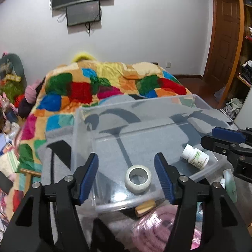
What is the depth value of the point at (152,45), in millimetres? Answer: 1402
From the camera's point of view, is the bandage roll at (138,179) or the point at (115,23) farther away? Answer: point at (115,23)
Roughly how far is the point at (64,146) from the bandage roll at (138,179) in the actual scene, in millimetres? Answer: 161
Along the viewing direction, how far away is the point at (42,40), in millimetres? Answer: 897
Let me know the depth of the point at (138,36). I need it in millimetres. Answer: 1262
How much more distant than the point at (142,171) is the point at (159,109), in millimetres? Answer: 69
